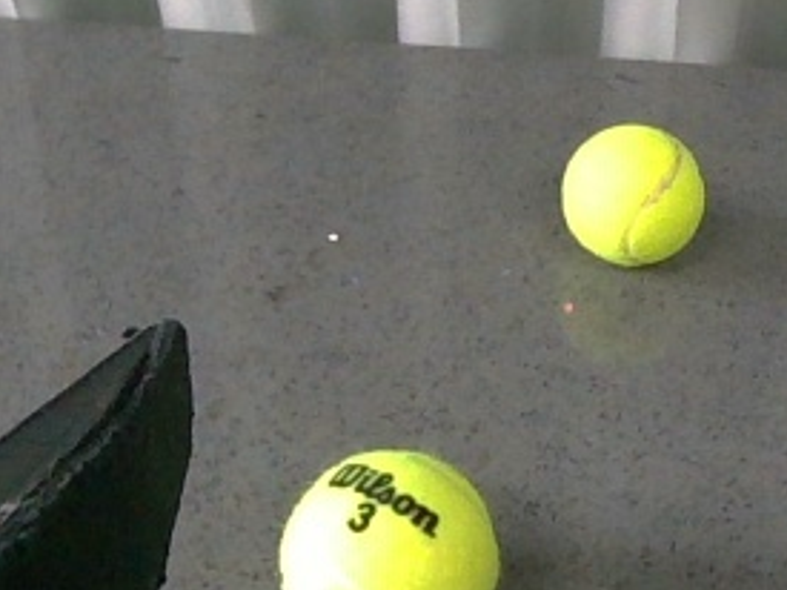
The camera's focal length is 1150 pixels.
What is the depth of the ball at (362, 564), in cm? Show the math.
Physical span ≈ 6.6 cm
Edges: (281, 564), (499, 564)
Span in the image = 499 - 281 = 218 px
Distance = focal length · physical span / span in the image = 1150 · 6.6 / 218 = 34.8 cm
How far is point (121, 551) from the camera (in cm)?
8.6
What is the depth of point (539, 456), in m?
0.44
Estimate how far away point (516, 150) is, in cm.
63.2
